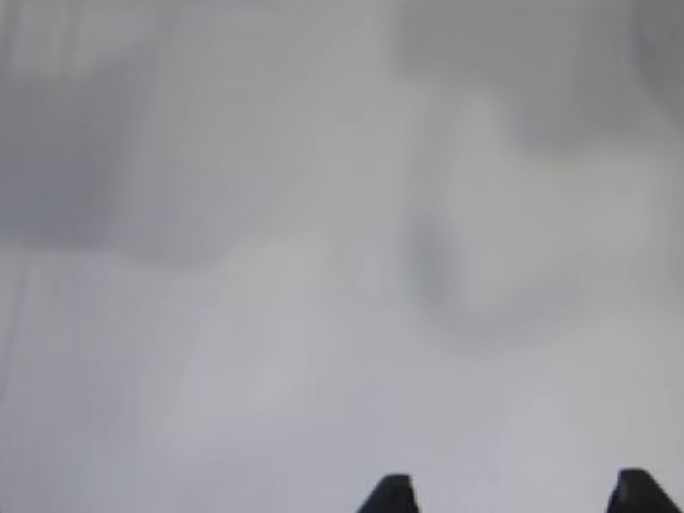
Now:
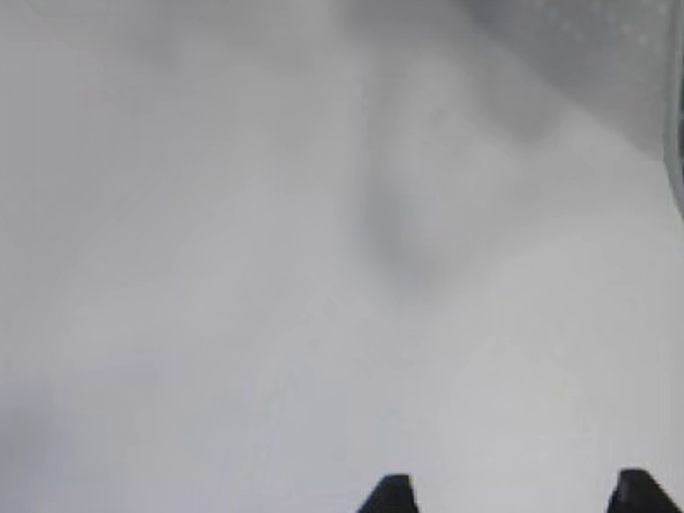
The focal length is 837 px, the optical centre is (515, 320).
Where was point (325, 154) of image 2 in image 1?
[520, 212]
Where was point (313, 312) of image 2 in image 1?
[489, 345]
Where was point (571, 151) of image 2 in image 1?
out of view
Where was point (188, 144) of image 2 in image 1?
[404, 191]
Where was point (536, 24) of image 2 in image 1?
out of view
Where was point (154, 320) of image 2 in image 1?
[348, 338]
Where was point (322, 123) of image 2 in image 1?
[521, 186]
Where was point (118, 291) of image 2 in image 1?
[320, 309]
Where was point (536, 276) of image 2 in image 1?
out of view
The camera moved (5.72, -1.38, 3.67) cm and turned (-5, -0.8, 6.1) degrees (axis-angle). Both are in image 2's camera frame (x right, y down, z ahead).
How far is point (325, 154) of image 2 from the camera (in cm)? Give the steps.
In image 1: (520, 212)
Lens distortion: small
Without the rotation = (520, 212) rotated by (5, 0.8, -6.1) degrees = (516, 136)
Parallax in x = 516 - 325 = 191 px
Pixels from centre = 516 - 515 = 1 px
Depth = (focal length × move right - pixels from centre × move ahead) / parallax = (837 × 5.72 - 1 × 3.67) / 191 = (4787.64 - 3.67) / 191 = 4783.97 / 191 = 25.0 cm
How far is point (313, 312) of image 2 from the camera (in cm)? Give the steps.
In image 1: (489, 345)
Lens distortion: small
Without the rotation = (489, 345) rotated by (5, 0.8, -6.1) degrees = (500, 274)
Parallax in x = 500 - 313 = 187 px
Pixels from centre = 500 - 515 = -15 px
Depth = (focal length × move right - pixels from centre × move ahead) / parallax = (837 × 5.72 - (-15) × 3.67) / 187 = (4787.64 - (-55.05)) / 187 = 4842.69 / 187 = 25.9 cm
